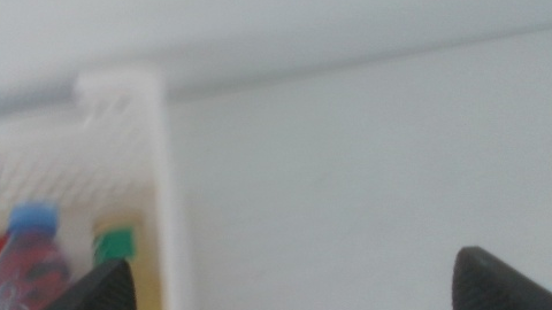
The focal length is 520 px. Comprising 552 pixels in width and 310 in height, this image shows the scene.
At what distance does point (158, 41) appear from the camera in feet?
1.53

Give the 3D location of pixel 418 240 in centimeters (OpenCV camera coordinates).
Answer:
(11.9, 7.2, 43.4)

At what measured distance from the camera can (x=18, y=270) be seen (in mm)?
339

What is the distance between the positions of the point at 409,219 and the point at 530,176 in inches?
4.52

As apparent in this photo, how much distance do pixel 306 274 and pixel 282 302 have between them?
1.17 inches

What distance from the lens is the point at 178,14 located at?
44.3 cm

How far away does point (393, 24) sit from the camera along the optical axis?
499 mm

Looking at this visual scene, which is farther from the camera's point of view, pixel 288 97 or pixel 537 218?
pixel 288 97

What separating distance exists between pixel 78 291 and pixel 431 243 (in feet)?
1.24

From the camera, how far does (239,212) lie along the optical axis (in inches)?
18.14

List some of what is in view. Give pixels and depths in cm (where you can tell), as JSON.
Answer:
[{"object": "yellow bottle", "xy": [140, 296]}, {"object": "dustbin", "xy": [160, 181], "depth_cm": 32.0}]

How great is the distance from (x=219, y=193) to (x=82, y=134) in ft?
0.43

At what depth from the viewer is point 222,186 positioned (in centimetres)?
47.6

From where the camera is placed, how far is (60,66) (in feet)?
1.55

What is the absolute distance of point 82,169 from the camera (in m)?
0.43

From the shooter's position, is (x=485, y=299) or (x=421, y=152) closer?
(x=485, y=299)

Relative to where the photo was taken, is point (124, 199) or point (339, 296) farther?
point (124, 199)

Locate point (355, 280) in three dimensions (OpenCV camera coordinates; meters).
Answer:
(0.065, 0.102, 0.421)
